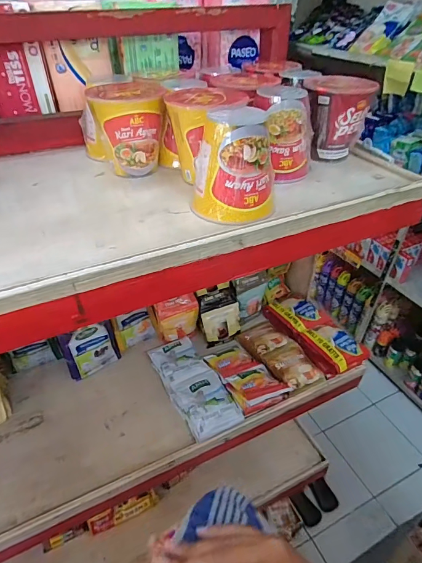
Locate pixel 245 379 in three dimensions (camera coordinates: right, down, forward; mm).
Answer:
(64, 180, 682)

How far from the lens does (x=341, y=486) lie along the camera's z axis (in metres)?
1.421

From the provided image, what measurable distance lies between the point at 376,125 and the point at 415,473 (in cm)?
146.8

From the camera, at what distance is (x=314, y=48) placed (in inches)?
68.49

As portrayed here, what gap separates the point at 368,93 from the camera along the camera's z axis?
1.687 ft

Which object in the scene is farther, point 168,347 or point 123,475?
point 168,347

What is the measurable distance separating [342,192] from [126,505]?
0.850 meters

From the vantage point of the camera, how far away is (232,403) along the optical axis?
0.642 metres

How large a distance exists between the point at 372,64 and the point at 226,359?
1382mm

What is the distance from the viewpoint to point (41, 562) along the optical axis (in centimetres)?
80.6

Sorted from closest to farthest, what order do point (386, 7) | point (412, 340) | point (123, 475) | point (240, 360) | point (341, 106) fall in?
point (341, 106)
point (123, 475)
point (240, 360)
point (386, 7)
point (412, 340)

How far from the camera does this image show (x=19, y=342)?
348mm

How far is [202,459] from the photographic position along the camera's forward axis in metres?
0.647

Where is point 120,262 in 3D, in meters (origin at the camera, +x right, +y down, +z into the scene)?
(-0.086, -0.018, 0.352)

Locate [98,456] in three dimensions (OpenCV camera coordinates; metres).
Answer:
(-0.188, 0.293, 0.619)

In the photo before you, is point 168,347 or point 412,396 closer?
point 168,347

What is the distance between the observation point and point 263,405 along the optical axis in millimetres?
653

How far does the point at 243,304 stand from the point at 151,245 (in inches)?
17.53

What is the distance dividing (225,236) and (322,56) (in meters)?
1.690

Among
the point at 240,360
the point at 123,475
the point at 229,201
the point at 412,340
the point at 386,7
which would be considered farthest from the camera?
the point at 412,340

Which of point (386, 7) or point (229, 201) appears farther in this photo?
point (386, 7)

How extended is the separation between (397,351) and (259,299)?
1237 mm

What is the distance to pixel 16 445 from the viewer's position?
63.2cm
